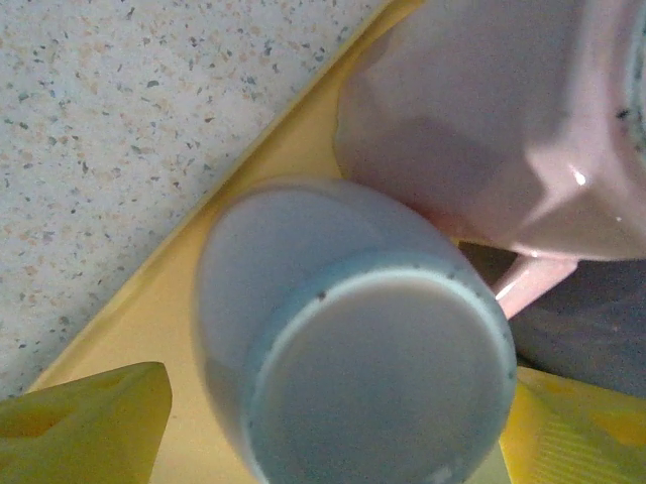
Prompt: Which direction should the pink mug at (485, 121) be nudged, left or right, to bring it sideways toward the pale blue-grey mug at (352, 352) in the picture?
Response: Left

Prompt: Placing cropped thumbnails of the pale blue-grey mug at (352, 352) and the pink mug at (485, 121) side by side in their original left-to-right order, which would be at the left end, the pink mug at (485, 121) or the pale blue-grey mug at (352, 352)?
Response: The pale blue-grey mug

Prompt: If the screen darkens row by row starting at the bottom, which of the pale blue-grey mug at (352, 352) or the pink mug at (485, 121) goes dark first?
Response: The pale blue-grey mug

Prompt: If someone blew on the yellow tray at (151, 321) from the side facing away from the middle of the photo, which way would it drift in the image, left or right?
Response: Right

